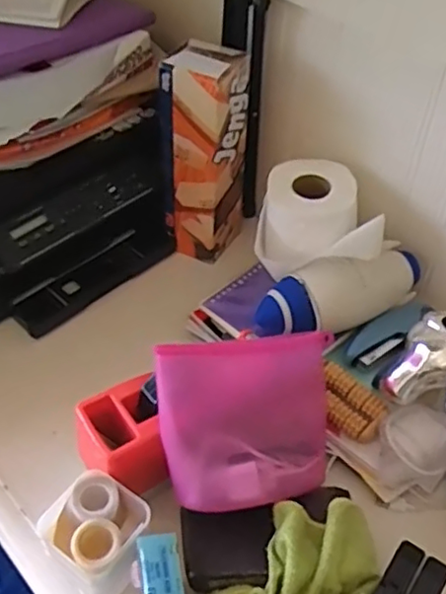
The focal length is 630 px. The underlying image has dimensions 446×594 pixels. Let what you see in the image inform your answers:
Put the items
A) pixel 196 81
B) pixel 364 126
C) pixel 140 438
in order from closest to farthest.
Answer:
pixel 140 438 < pixel 196 81 < pixel 364 126

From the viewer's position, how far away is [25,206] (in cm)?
71.8

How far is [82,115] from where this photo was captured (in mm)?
751

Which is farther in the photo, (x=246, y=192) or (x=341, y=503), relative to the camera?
(x=246, y=192)

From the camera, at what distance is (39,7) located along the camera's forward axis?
74.5cm

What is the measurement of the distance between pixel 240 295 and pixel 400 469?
0.917 ft

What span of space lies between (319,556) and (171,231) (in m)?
0.47

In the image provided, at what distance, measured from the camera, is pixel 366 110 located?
2.403 ft

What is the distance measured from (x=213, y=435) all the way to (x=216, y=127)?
1.149 ft

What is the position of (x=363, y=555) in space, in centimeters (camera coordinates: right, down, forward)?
(12.1, 22.2, 55.4)

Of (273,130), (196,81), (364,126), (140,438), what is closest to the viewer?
(140,438)

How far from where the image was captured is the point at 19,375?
2.542ft

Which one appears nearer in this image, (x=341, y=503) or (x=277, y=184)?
(x=341, y=503)

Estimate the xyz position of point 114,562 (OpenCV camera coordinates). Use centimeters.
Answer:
(-8.8, 21.6, 51.0)

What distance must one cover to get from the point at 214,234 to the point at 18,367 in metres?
0.30

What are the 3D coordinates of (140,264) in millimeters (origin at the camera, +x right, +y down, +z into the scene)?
(-110, -43, 836)

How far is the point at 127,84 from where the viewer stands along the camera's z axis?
0.79 meters

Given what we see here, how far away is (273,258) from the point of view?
0.75m

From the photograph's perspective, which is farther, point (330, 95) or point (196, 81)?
point (330, 95)

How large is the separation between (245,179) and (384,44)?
10.36 inches

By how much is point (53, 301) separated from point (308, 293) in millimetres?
334

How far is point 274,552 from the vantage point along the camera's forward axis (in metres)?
0.54

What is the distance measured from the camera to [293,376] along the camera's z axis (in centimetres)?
62.0
